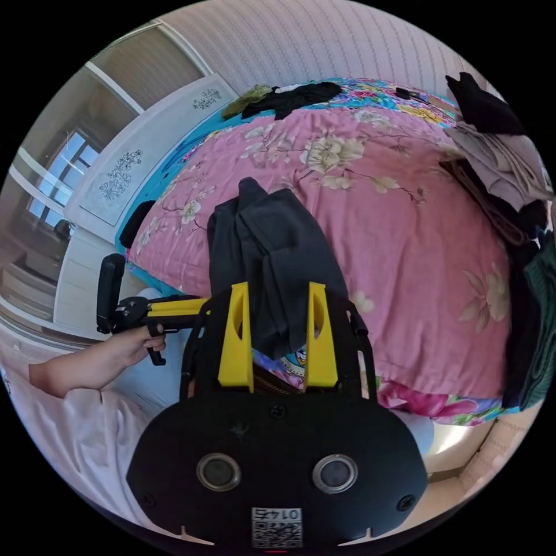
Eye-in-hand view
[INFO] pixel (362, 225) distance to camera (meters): 0.218
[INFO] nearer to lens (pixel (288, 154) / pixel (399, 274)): pixel (399, 274)
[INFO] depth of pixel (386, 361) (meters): 0.168
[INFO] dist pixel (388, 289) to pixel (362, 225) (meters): 0.103
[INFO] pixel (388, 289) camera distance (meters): 0.185
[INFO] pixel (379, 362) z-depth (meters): 0.173
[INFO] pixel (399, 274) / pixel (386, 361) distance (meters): 0.116
